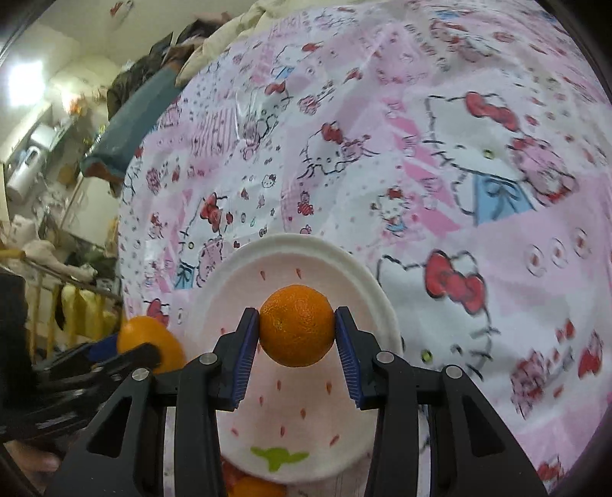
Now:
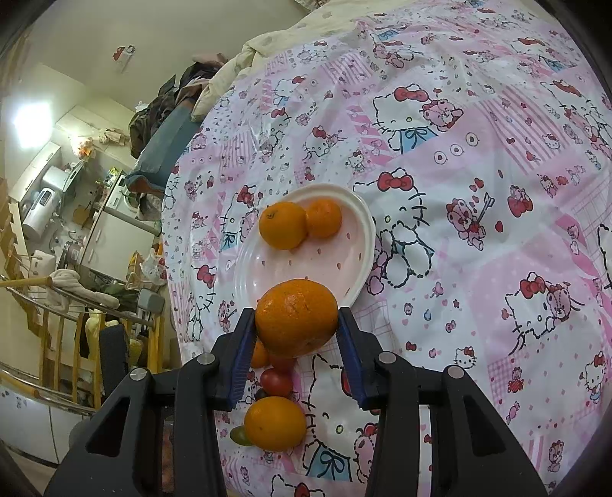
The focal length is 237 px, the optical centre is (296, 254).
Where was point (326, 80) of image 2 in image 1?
[352, 53]
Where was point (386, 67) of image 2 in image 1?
[449, 55]
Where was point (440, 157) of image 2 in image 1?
[535, 260]
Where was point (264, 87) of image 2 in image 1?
[264, 52]
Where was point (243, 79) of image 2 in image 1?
[243, 41]
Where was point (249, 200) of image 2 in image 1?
[216, 219]
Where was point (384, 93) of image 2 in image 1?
[445, 92]
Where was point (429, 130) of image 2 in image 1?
[523, 194]
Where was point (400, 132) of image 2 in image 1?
[475, 176]
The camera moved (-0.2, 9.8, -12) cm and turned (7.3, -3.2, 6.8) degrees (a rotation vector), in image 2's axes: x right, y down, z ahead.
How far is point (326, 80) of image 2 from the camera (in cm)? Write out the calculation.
Match in image 1: (352, 53)
Lens distortion: too large to triangulate
Depth: about 36.2 cm
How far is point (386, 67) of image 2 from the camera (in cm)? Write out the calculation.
Match in image 1: (449, 55)
Lens distortion: too large to triangulate
Depth: about 28.1 cm
